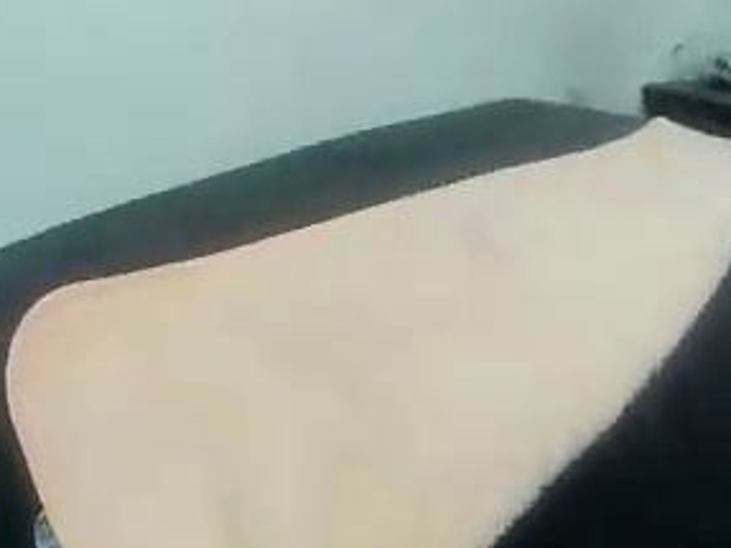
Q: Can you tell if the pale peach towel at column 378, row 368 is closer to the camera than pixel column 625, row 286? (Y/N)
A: Y.
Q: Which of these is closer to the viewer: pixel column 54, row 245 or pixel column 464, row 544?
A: Pixel column 464, row 544.
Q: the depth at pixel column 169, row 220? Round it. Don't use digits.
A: Thirty-seven centimetres.
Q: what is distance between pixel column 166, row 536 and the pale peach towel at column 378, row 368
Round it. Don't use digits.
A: Nine centimetres.
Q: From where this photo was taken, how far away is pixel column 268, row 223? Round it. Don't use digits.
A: Thirty-four centimetres.
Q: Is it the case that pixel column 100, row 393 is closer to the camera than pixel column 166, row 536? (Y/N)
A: N.
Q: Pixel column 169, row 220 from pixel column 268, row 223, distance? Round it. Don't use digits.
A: Nine centimetres.
